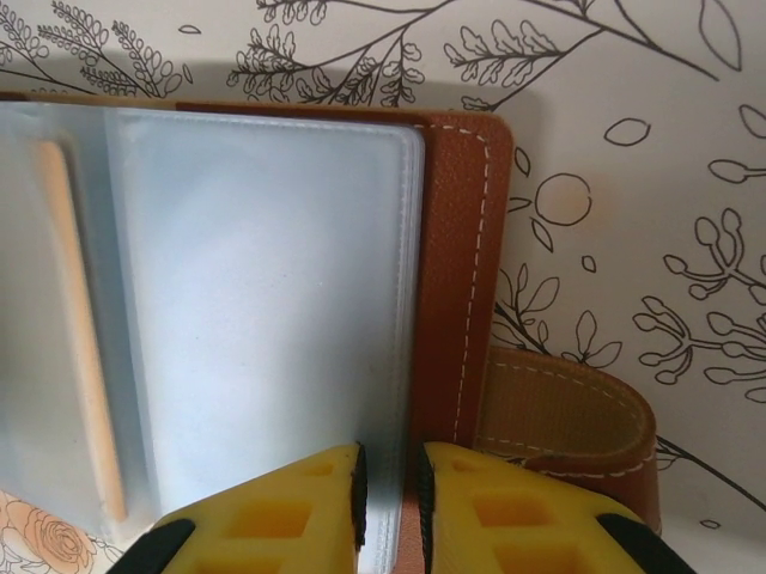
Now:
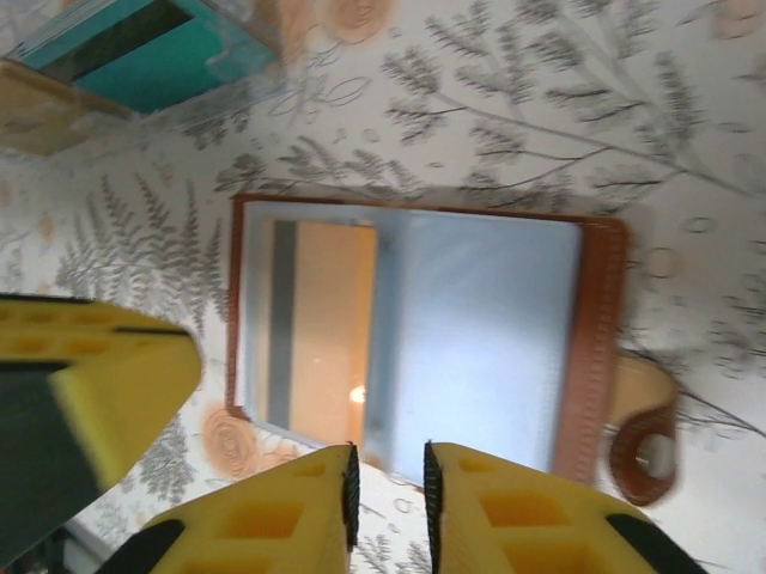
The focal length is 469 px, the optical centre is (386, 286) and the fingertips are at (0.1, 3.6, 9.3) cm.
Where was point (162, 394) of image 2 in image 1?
out of view
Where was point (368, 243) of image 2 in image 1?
[57, 175]
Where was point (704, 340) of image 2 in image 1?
[628, 327]
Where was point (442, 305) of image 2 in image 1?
[203, 282]
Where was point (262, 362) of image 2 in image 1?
out of view
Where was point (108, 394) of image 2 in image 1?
out of view
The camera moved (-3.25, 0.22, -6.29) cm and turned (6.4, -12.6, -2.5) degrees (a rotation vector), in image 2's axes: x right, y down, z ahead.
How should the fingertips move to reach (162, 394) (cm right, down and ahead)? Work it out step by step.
In image 1: out of view, so can't triangulate
Depth ≈ 12.8 cm
Right of the camera = (x - centre x) * depth / focal length = (162 - 386) * 12.8 / 469 = -6.1 cm
Down from the camera = (y - centre y) * depth / focal length = (394 - 286) * 12.8 / 469 = 2.9 cm
From the fingertips = (right, down, depth) - fingertips = (-6.1, 2.9, 12.8) - (0.1, 3.6, 9.3) = (-6.2, -0.7, 3.5) cm
Would closing now pinch that exact spot? no
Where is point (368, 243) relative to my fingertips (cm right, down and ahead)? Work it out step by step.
In image 1: (57, 175)
Lens distortion: small
Corrected for the turn = (57, 175) rotated by (-6.4, 12.6, 2.5) degrees = (200, 228)
Shift in x = 200 - 368 = -168 px
Pixels from centre = 200 - 386 = -186 px
Depth = (focal length * move right - pixels from centre * move ahead) / shift = (469 * (-3.25) - (-186) * (-6.29)) / (-168) = (-1524.25 - 1169.94) / (-168) = -2694.19 / (-168) = 16.0 cm
Right of the camera = (x - centre x) * depth / focal length = (368 - 386) * 16.0 / 469 = -0.6 cm
Down from the camera = (y - centre y) * depth / focal length = (243 - 286) * 16.0 / 469 = -1.5 cm
From the fingertips = (right, down, depth) - fingertips = (-0.6, -1.5, 16.0) - (0.1, 3.6, 9.3) = (-0.7, -5.1, 6.7) cm
Would closing now pinch that exact spot? no
